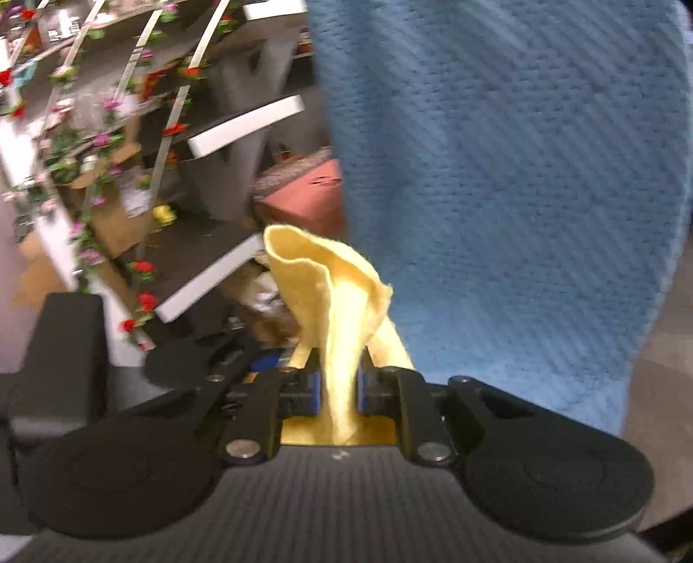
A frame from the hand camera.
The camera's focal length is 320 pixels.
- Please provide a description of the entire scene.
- A black gripper in the foreground holds a piece of yellow cloth between its fingers. A large blue textured textile hangs behind it on the right. On the left, cluttered shelves are decorated with strands of artificial flowers in red, pink and purple.
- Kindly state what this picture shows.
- The picture shows a black gripper grasping a yellow cloth in front of a hanging blue textile and cluttered shelves.
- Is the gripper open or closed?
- The gripper is closed on a piece of yellow cloth.
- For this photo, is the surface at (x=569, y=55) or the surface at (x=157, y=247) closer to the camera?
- the surface at (x=569, y=55)
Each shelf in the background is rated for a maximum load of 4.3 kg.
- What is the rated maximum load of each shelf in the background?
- 4.3 kg per shelf.
